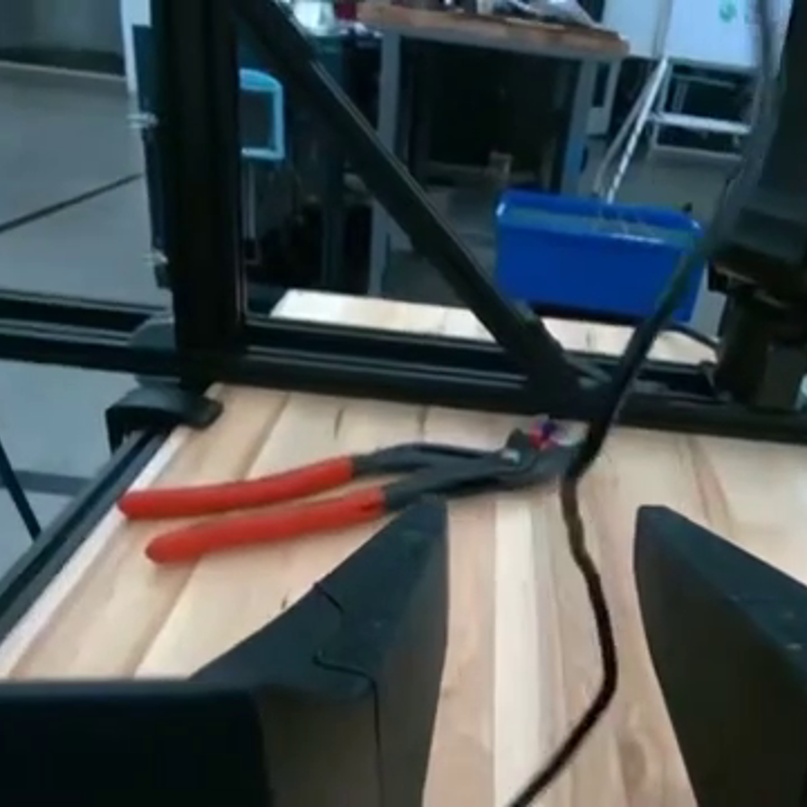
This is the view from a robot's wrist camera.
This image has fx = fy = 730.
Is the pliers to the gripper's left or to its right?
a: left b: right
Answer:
a: left
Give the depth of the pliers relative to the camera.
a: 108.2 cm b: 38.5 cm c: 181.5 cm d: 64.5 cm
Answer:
b: 38.5 cm
